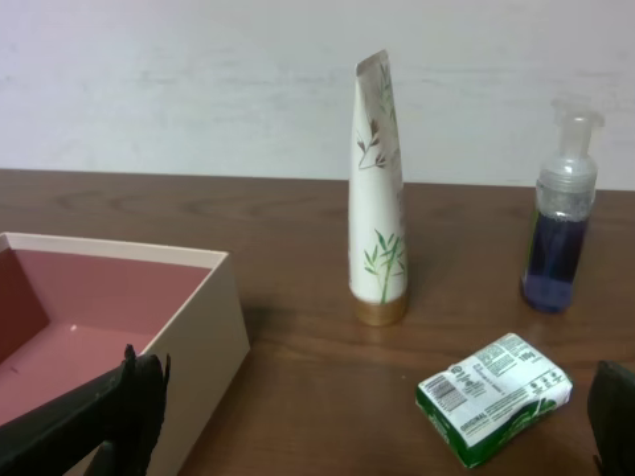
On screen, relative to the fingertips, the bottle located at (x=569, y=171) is higher.
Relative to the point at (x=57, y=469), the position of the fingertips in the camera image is higher.
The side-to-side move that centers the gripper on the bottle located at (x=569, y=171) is 147 millimetres right.
